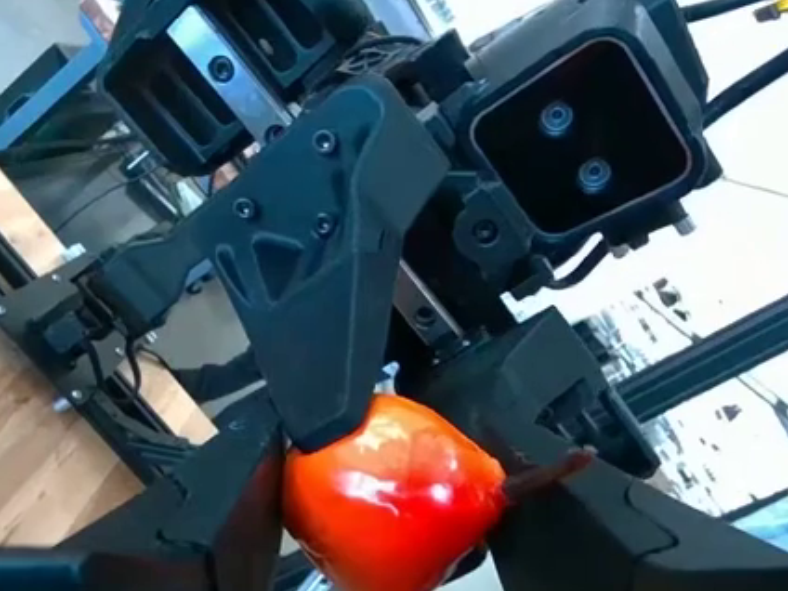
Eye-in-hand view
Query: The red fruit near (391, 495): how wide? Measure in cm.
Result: Around 2.9 centimeters
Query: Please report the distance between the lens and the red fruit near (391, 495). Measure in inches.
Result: Around 3.3 inches
